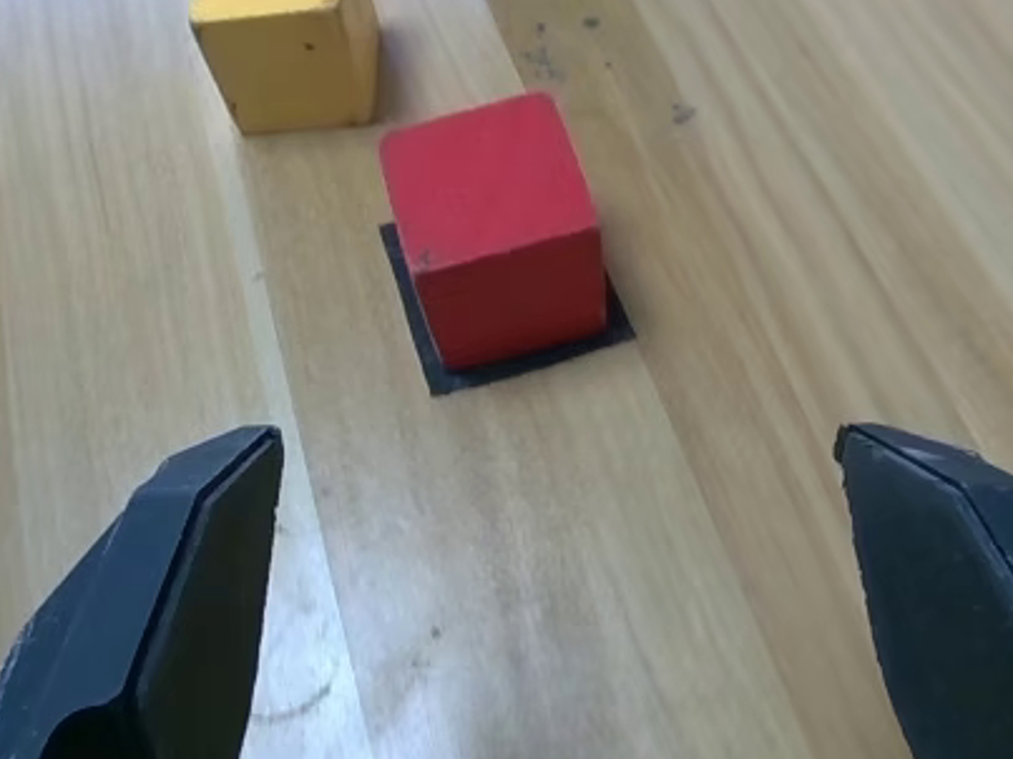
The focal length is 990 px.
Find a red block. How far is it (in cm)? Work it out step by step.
Location: (496, 212)
Edge pixels: (465, 110), (532, 350)
Apparent size = √((532 - 465)² + (350 - 110)²) = 249 px
Actual size ≈ 5.6 cm
Distance = focal length × actual size / apparent size = 990 × 5.6 / 249 = 22.3 cm
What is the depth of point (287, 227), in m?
0.264
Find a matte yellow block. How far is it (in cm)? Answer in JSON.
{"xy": [282, 11], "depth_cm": 24.6}
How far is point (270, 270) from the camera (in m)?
0.258
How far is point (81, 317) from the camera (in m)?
0.259
